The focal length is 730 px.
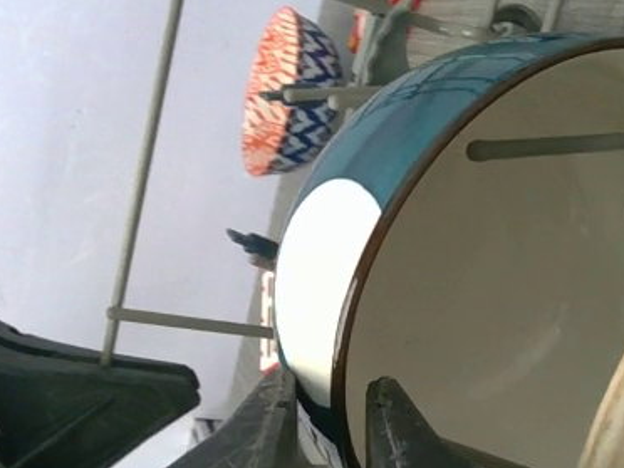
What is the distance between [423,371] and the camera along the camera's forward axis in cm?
16.6

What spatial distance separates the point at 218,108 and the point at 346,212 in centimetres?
59.0

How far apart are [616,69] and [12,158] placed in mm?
604

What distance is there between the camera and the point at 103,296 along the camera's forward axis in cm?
71.9

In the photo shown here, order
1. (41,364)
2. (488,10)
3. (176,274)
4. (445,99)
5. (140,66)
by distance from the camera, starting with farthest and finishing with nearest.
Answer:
(176,274) > (140,66) > (488,10) > (41,364) > (445,99)

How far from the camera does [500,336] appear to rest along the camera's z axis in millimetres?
177

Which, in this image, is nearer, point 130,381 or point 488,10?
point 130,381

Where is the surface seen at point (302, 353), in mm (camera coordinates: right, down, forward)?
(-2, 23, 137)

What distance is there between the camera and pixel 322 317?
5.24 inches

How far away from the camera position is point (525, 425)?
17.6cm

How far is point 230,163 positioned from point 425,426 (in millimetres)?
632

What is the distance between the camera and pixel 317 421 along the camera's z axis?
5.29 inches

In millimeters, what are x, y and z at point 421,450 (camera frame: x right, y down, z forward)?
(15, 30, 97)

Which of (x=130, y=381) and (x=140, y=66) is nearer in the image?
(x=130, y=381)

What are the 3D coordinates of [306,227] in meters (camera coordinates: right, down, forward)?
(-0.001, -0.001, 0.145)

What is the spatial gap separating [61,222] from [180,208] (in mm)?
111

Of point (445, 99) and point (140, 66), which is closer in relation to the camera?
point (445, 99)

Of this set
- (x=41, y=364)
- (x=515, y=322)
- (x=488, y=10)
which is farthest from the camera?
(x=488, y=10)

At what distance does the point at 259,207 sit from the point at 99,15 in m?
0.226

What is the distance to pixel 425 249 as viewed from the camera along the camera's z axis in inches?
6.34

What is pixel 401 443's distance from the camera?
10.0cm

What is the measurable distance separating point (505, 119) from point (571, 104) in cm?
1.4

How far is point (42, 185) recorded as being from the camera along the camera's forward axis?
673 millimetres
